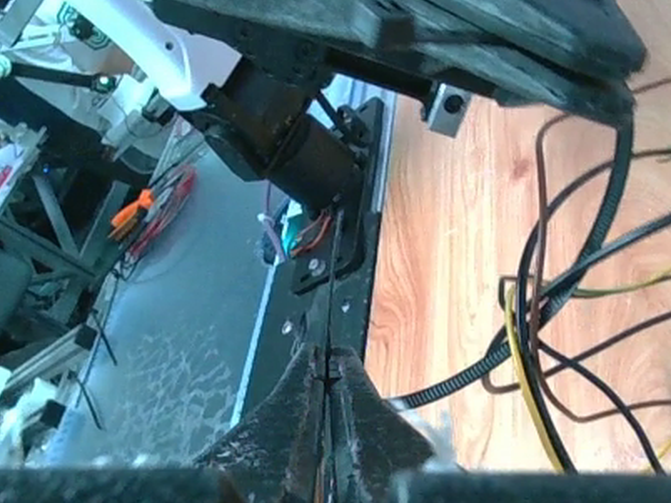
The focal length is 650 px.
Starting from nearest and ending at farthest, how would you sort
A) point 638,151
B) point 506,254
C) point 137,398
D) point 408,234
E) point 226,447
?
point 226,447 → point 638,151 → point 506,254 → point 408,234 → point 137,398

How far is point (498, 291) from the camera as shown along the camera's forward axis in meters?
0.349

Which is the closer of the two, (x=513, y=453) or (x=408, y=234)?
(x=513, y=453)

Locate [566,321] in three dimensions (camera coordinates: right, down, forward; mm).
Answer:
(110, 33, 307)

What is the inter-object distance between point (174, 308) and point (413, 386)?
40.0 centimetres

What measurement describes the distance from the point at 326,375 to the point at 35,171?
406.3 centimetres

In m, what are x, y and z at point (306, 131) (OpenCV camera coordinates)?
(-0.022, -0.092, 0.500)

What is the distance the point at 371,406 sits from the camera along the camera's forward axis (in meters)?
0.102

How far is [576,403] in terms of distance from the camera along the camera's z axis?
277 millimetres

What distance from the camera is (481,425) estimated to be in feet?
1.012

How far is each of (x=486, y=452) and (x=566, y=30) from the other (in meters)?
0.236

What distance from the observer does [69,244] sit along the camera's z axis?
3718 millimetres

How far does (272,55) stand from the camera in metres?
0.187

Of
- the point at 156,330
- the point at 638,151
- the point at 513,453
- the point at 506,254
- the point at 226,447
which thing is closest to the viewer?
the point at 226,447

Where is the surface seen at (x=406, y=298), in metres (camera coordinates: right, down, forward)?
(0.044, 0.029, 0.407)

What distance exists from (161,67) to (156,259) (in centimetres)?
43.8

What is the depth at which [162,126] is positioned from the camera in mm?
1459

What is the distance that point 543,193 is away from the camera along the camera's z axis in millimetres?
348

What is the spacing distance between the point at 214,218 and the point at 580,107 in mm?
674

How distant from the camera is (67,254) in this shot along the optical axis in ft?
11.858

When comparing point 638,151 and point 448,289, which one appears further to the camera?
point 448,289

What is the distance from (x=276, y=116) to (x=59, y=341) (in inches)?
23.13

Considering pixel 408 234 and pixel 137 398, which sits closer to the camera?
pixel 408 234
